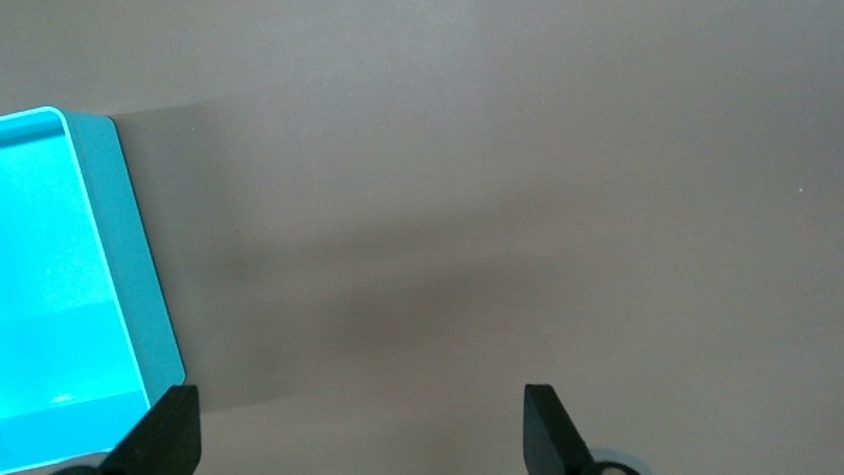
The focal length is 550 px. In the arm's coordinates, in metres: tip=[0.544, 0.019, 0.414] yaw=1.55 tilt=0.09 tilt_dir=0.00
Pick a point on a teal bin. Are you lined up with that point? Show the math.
Teal bin: at (116, 246)
Where the gripper would land: (387, 176)
Offset right in the picture ≈ -0.254 m
Offset up in the picture ≈ -0.048 m
Picture right, in the arm's axes = (cos(yaw), sin(yaw)) = (cos(1.55), sin(1.55)) = (0.021, 1.000)
Picture up, in the arm's axes = (-sin(yaw), cos(yaw)) = (-1.000, 0.021)
Move = offset right · picture right + offset up · picture up = -0.254 · (0.021, 1.000) + (-0.048) · (-1.000, 0.021) = (0.043, -0.255) m
Goal = tip + move = (0.544, 0.019) + (0.043, -0.255) = (0.587, -0.236) m
Distance to move = √(0.043² + (-0.255)²) = 0.259 m
Lined up (within 0.02 m)? 0.259 ≥ 0.02, so no
